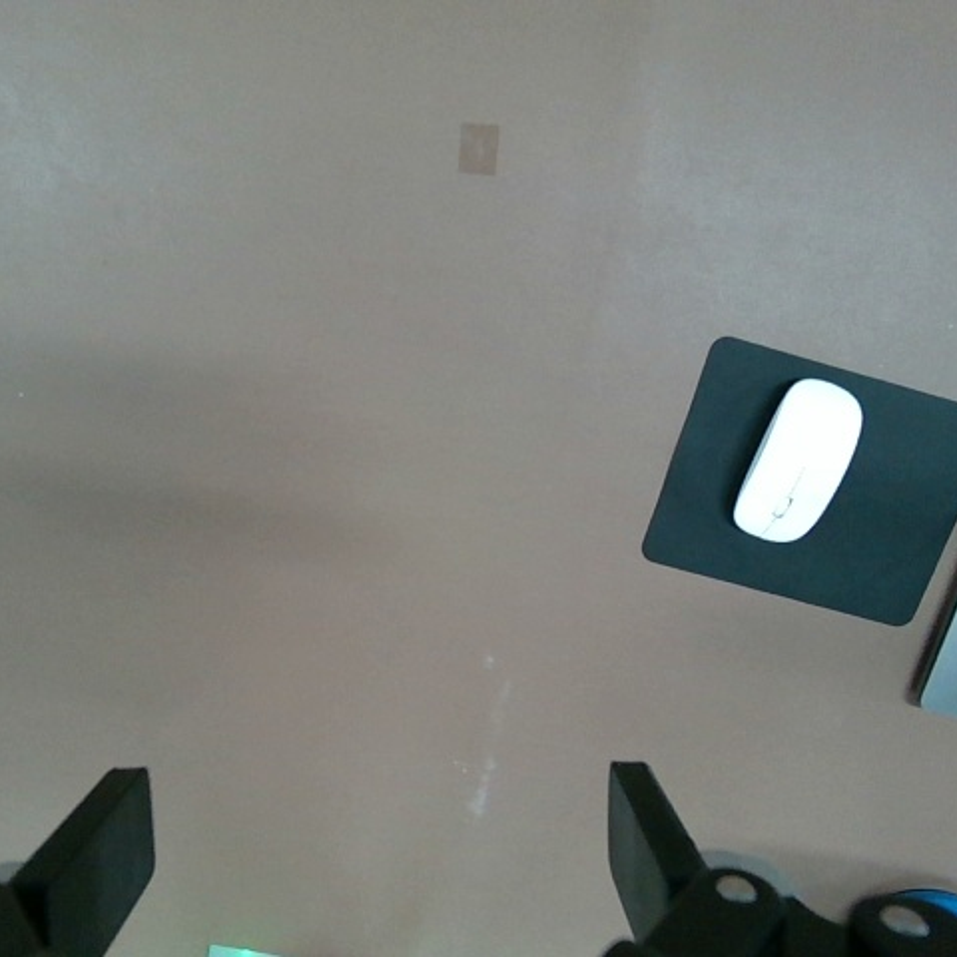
what correction lines the end effector up with the white mouse? horizontal and vertical

right: 25.0 centimetres / up: 4.8 centimetres

How much does the wrist need to advance for the fingertips to be even with the white mouse?

roughly 34.6 centimetres

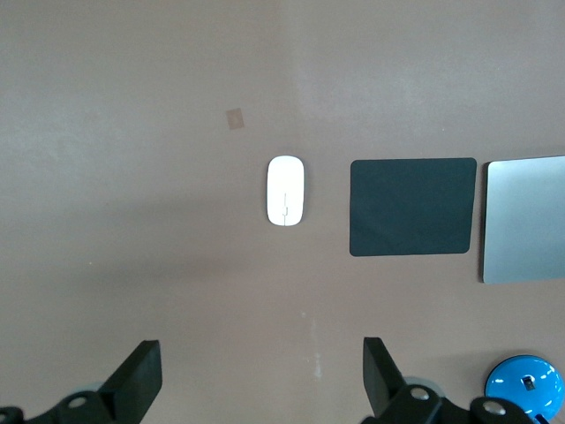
what correction lines the end effector up with the white mouse? horizontal and vertical

right: 1.0 centimetres / up: 9.4 centimetres

How much does the wrist need to advance for the fingertips to be even with the white mouse?

roughly 38.3 centimetres

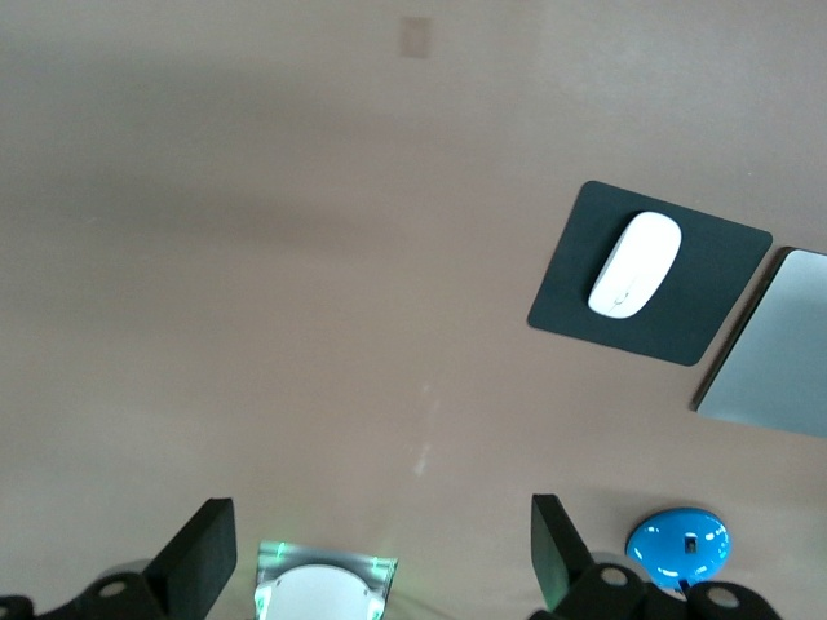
what correction lines the end effector up with the white mouse? horizontal and vertical

right: 22.4 centimetres / up: 9.5 centimetres

How much does the wrist need to advance for the fingertips to be even with the white mouse?

roughly 31.8 centimetres

